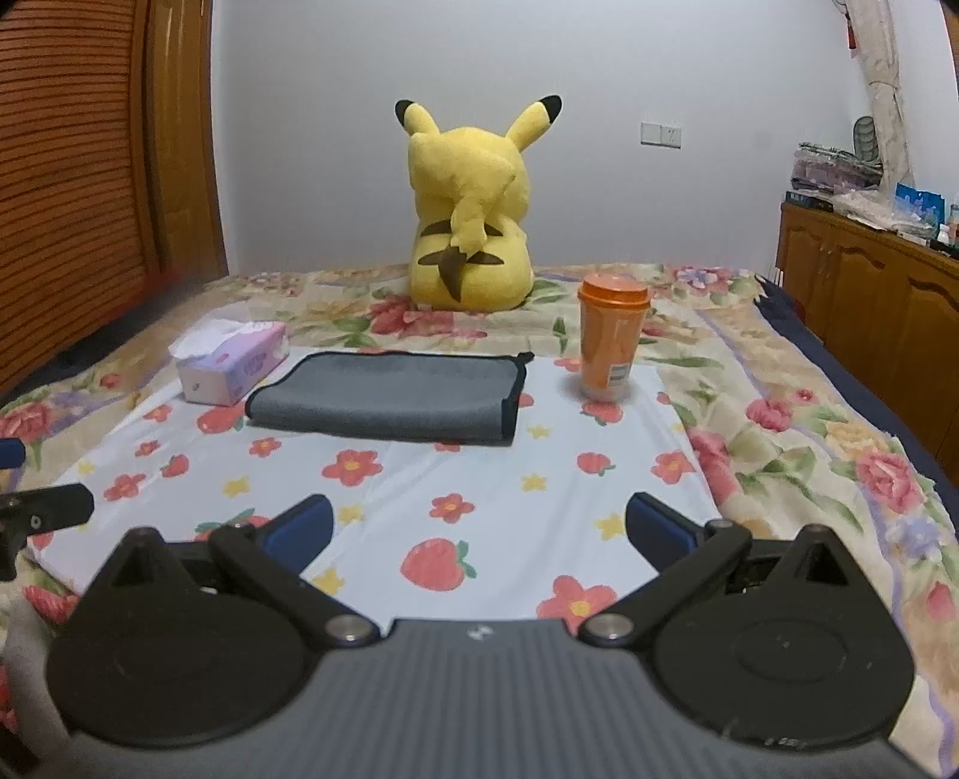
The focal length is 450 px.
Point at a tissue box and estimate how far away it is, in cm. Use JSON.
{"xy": [221, 377], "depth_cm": 46.9}
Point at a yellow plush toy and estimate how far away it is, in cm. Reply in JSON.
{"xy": [467, 174], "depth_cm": 68.0}
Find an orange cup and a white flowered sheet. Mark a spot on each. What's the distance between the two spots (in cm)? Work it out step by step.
Orange cup: at (614, 304), depth ≈ 43.3 cm
White flowered sheet: at (444, 531), depth ≈ 32.7 cm
Difference in the image plane ≈ 25.5 cm
Depth difference = 43.3 - 32.7 = 10.6 cm
Distance = √(difference in the image plane² + depth difference²) = √(25.5² + 10.6²) = 27.6 cm
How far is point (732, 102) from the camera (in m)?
1.30
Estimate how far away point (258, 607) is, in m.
0.06
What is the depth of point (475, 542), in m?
0.32
